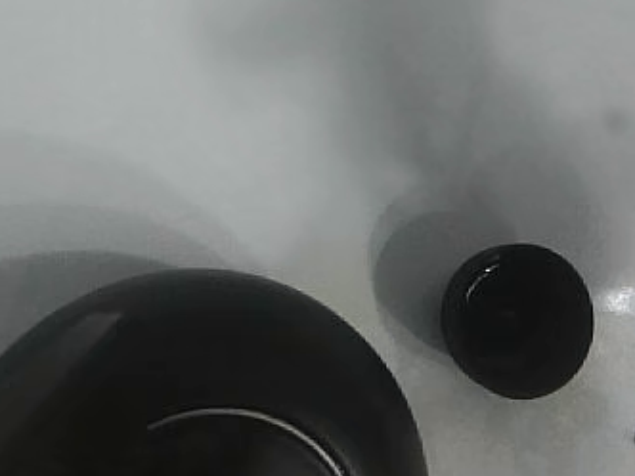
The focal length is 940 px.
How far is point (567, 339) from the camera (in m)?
0.350
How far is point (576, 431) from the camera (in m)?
0.373
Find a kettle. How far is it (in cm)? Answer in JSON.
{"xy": [218, 442], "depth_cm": 24.2}
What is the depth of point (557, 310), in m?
0.351
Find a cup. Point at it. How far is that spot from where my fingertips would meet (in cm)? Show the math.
Where the fingertips would meet: at (387, 380), depth ≈ 12.1 cm
Cup: at (519, 320), depth ≈ 34.9 cm
Ahead = object depth - fingertip depth = 34.9 - 12.1 = 22.8 cm
Right of the fingertips ≈ 4.8 cm
Down from the fingertips ≈ 3.8 cm
Straight-line distance = √(ahead² + right² + down²) = √(22.8² + 4.8² + 3.8²) = 23.6 cm
